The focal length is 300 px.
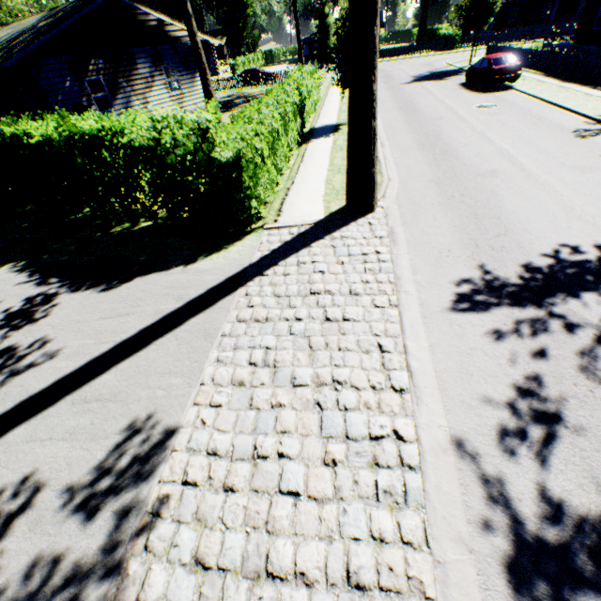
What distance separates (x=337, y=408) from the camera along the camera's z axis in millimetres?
4141

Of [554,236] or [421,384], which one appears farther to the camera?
[554,236]

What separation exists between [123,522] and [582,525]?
16.1 ft

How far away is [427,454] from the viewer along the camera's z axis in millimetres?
3631

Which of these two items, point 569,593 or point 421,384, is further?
point 421,384

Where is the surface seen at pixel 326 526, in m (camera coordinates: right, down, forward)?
(0.27, 2.39, 3.18)

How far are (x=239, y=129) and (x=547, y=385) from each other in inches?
379

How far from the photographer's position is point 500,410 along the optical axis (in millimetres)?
3941

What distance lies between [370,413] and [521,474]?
5.70 feet

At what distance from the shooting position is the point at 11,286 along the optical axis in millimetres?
7672

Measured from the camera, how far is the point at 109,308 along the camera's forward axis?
21.5 ft

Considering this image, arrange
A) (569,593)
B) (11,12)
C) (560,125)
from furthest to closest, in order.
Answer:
(11,12) → (560,125) → (569,593)

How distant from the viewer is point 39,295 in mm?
7234

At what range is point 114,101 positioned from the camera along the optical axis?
17.0 m

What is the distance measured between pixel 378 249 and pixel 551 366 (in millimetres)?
3897

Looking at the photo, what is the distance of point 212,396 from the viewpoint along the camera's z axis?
180 inches

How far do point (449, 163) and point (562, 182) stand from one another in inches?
133

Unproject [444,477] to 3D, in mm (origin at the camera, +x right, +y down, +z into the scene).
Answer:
(1647, 2023, 3434)

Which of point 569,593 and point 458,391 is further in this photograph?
point 458,391

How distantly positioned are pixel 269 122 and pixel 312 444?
32.5ft

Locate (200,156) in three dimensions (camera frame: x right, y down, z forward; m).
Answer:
(-2.36, -3.40, 7.09)

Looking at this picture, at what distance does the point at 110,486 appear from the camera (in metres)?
3.78

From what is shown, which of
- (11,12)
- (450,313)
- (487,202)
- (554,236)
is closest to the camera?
(450,313)
